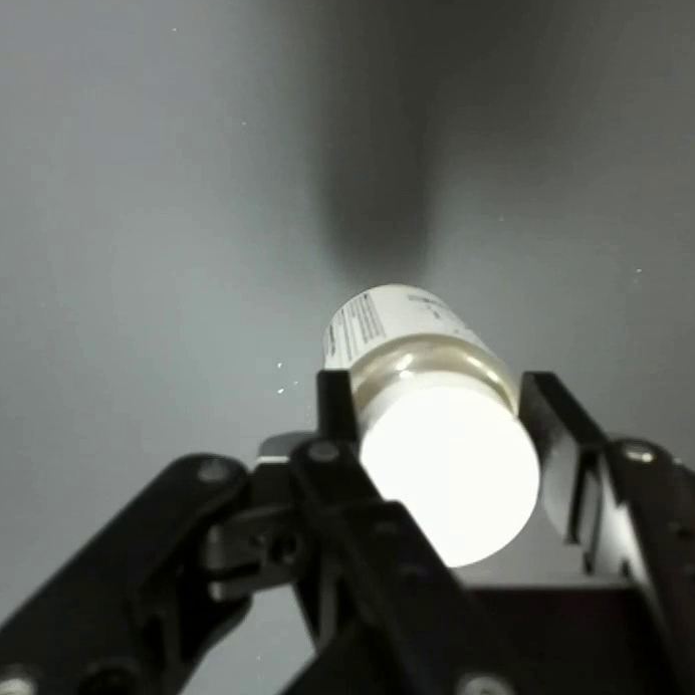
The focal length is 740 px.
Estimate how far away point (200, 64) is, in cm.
31.8
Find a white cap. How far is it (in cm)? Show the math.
Position in the image: (449, 452)
Edge pixels: (388, 388), (520, 531)
Span in pixels = √((520 − 388)² + (531 − 388)²) = 195 px
Real span ≈ 4.2 cm
Distance = focal length × real span / span in pixels = 740 × 4.2 / 195 = 15.9 cm
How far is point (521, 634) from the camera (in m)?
0.088
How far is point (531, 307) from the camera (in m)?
0.348
